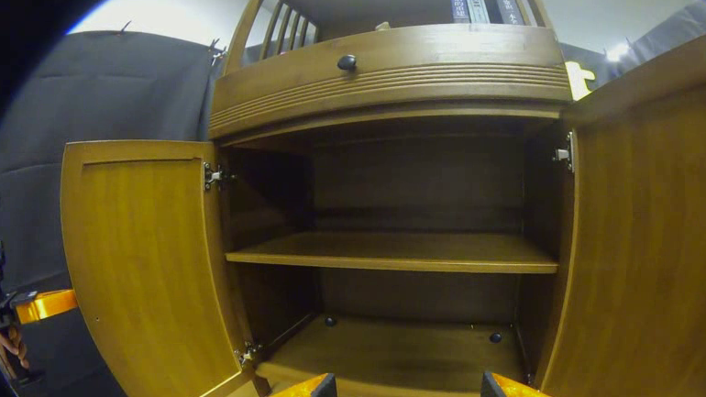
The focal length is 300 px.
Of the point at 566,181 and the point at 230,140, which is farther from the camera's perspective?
the point at 230,140

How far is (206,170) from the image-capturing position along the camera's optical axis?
0.472 metres

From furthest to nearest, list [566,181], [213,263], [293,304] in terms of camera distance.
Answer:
[293,304], [213,263], [566,181]

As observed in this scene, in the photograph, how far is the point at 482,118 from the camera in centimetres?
36.0

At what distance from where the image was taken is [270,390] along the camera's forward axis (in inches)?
20.62

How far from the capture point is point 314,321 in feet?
2.450

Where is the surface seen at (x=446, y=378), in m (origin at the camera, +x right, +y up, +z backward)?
(0.163, -0.374, -0.425)

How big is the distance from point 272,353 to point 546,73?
0.780m

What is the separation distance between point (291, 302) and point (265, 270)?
0.139m

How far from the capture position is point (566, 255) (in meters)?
0.278

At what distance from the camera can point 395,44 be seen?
36.6 centimetres

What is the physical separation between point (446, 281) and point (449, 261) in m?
0.366

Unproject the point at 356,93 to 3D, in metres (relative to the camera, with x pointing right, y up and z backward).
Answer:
(-0.001, 0.163, -0.380)

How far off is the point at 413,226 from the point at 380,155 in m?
0.216

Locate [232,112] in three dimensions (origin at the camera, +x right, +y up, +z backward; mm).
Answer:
(-215, 179, -470)

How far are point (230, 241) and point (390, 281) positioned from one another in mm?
424

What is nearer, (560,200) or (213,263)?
(560,200)

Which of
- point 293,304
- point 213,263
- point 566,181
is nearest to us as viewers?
point 566,181

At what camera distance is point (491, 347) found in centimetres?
51.3

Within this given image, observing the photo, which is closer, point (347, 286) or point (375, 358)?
point (375, 358)

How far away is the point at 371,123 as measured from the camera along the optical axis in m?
0.414

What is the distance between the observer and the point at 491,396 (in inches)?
3.66

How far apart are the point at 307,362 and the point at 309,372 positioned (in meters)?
0.040
